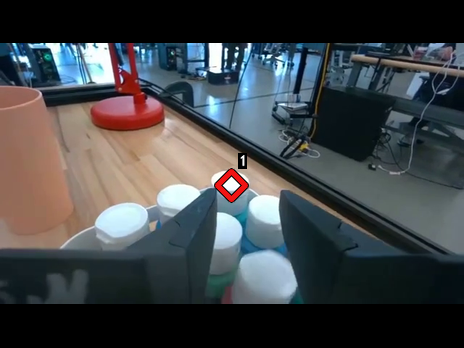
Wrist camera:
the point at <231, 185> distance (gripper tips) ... 4.9 cm.
